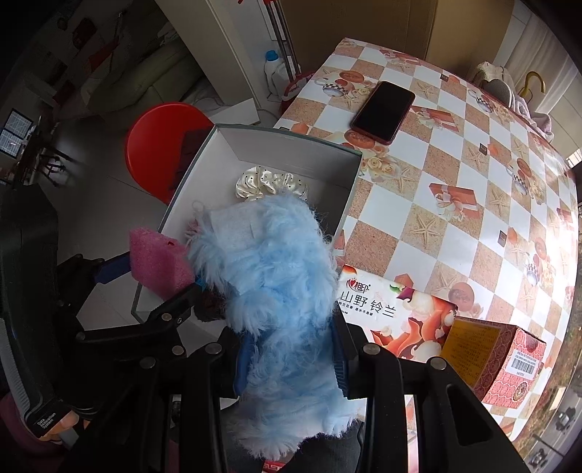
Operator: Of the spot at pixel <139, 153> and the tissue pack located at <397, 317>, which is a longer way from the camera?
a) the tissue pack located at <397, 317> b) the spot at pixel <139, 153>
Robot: b)
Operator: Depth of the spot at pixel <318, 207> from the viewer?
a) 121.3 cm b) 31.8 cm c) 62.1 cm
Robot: b)
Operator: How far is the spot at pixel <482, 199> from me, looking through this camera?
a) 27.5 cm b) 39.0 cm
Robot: a)
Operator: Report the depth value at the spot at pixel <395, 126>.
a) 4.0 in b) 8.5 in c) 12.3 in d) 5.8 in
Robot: c)
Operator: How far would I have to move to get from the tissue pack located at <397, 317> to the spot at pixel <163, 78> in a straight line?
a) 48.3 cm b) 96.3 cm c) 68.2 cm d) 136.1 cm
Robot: d)
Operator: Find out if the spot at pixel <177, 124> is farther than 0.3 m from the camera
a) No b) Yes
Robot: b)
